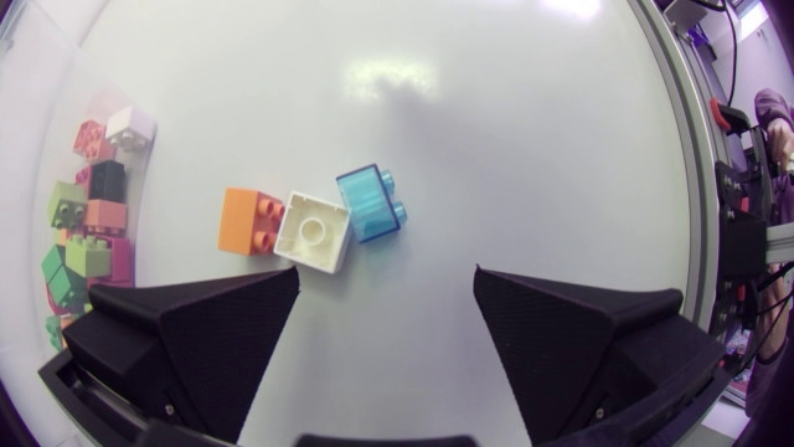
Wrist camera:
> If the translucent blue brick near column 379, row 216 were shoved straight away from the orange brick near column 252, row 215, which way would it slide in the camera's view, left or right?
right
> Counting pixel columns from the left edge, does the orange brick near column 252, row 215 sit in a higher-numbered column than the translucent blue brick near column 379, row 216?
no
